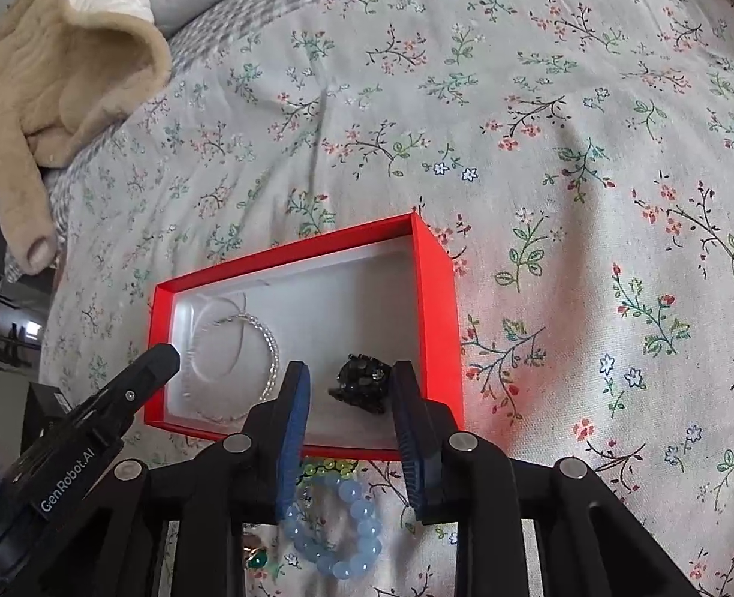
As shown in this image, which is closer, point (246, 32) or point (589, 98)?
point (589, 98)

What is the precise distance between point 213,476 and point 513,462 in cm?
6.6

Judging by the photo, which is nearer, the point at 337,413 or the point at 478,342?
the point at 337,413

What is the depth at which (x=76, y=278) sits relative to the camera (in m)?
0.430

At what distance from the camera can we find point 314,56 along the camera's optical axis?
29.6 centimetres

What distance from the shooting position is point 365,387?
0.145 metres

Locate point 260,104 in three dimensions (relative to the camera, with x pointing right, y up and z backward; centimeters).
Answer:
(-10.6, 19.4, -32.4)

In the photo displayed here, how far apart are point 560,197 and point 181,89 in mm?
424

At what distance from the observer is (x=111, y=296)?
33.9cm

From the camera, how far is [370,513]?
0.167m

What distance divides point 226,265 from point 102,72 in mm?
707

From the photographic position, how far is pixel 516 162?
7.40 inches

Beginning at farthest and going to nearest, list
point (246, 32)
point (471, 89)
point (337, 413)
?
point (246, 32)
point (471, 89)
point (337, 413)

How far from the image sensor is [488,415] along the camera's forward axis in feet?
0.533

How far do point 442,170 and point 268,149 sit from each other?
0.609 feet

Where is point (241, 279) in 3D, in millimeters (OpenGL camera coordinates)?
(-71, 10, -199)

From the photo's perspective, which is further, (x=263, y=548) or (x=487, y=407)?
(x=263, y=548)

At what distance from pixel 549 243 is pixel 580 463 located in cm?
12.8

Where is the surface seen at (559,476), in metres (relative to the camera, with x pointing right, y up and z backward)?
(0.042, -0.039, -0.066)

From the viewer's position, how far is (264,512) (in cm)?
6.3

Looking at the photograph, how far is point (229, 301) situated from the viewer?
0.211m

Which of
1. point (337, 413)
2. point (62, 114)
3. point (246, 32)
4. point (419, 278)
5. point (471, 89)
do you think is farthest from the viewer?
point (62, 114)

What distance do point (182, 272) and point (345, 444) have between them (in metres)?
0.225
